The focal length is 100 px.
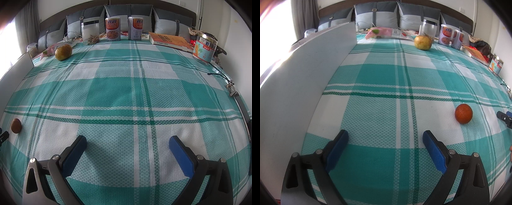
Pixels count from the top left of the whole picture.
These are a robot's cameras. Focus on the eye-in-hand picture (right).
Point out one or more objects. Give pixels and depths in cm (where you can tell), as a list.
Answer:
- green plaid cloth [386, 75]: 18.4 cm
- larger yellow-green fruit [422, 42]: 26.0 cm
- small orange fruit [463, 113]: 10.6 cm
- tall white board [299, 88]

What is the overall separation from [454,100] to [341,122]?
19.2 cm

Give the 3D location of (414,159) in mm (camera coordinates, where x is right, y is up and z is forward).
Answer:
(34, -63, 94)

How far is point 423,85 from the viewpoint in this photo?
167mm

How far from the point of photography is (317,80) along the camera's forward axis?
0.138 meters

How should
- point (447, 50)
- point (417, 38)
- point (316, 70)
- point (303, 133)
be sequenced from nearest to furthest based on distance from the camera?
point (303, 133)
point (316, 70)
point (417, 38)
point (447, 50)

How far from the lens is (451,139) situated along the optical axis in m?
0.104

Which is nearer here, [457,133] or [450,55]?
[457,133]

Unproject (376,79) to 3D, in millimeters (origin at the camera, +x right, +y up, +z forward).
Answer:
(-14, 47, 178)

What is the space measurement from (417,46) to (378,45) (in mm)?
137

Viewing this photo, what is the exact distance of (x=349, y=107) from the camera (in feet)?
0.457

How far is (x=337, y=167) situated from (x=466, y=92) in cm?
26.8

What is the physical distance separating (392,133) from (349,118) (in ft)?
0.202

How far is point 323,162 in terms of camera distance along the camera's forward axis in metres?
0.056

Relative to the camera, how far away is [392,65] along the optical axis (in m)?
0.208

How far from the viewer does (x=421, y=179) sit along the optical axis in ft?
0.259

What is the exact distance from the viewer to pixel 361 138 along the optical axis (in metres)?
0.111

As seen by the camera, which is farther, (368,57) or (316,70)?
(368,57)
